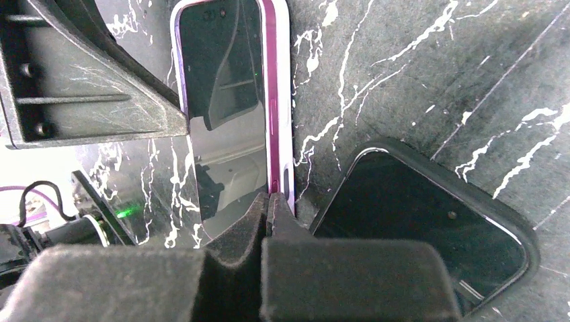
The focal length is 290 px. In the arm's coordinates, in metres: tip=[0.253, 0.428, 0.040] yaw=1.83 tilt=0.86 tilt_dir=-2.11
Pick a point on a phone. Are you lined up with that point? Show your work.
Phone: at (400, 199)
Where the gripper would land if it went straight down: (294, 186)
Gap right in the image ~ 0.061 m
Gap up in the image ~ 0.012 m (as if seen from straight overhead; perspective puts the point's pixel below the landing spot)
Image right, in the arm's axes = (cos(yaw), sin(yaw)) = (cos(1.83), sin(1.83)) = (-0.256, 0.967)
Image up, in the arm's axes = (-sin(yaw), cos(yaw)) = (-0.967, -0.256)
Move = gap right * image right + gap up * image up = 0.061 * (-0.256, 0.967) + 0.012 * (-0.967, -0.256) = (-0.027, 0.056) m
New position = tip + move = (0.253, 0.428) + (-0.027, 0.056) = (0.226, 0.484) m
Length of the move = sqrt((-0.027)**2 + 0.056**2) = 0.062 m
Lined up (within 0.02 m)? 0.062 >= 0.02, so no
